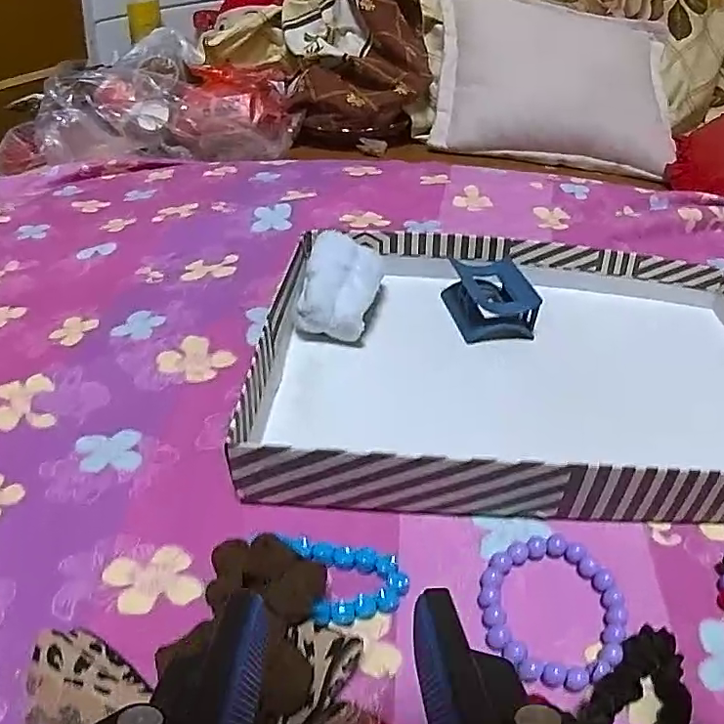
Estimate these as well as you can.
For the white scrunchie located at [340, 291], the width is 1.8in.
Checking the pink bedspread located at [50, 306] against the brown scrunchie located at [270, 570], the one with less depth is the brown scrunchie.
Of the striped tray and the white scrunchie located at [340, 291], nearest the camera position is the striped tray.
